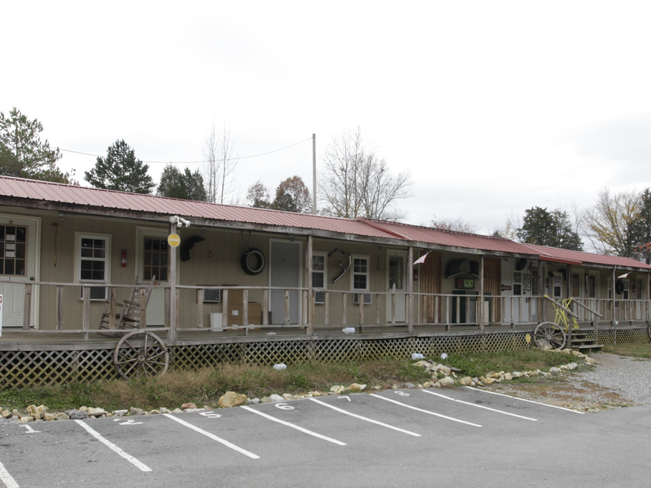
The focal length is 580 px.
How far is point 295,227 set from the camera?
11197 millimetres

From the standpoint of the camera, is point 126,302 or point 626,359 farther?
point 626,359

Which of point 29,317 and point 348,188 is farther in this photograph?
point 348,188

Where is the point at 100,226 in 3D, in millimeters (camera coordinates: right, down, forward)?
(-4237, -323, 10701)

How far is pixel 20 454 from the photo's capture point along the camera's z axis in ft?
17.9

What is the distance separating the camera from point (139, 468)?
529cm

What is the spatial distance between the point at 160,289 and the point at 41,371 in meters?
3.42

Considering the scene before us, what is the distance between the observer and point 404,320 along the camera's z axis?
15.8m

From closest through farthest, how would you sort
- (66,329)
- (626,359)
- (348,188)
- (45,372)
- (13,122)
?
(45,372) < (66,329) < (626,359) < (13,122) < (348,188)

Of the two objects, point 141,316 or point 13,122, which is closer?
point 141,316

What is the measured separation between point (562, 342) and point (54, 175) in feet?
79.7

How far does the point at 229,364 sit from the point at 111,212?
3.36 metres

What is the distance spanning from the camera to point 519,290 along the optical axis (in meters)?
19.6

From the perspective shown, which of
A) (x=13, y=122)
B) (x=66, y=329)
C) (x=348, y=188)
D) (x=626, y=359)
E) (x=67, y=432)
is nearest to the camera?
(x=67, y=432)

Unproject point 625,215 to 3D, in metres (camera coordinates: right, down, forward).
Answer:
(24.31, -2.32, 47.73)

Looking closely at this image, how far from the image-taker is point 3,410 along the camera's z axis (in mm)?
6878

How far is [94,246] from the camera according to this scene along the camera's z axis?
10682mm

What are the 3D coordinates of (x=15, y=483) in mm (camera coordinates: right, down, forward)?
(-2575, 1988, 4705)

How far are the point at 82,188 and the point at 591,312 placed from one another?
597 inches

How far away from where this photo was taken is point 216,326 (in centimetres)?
1129

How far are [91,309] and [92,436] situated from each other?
4.65m

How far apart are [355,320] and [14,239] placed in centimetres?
809

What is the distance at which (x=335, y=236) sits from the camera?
11.8 metres
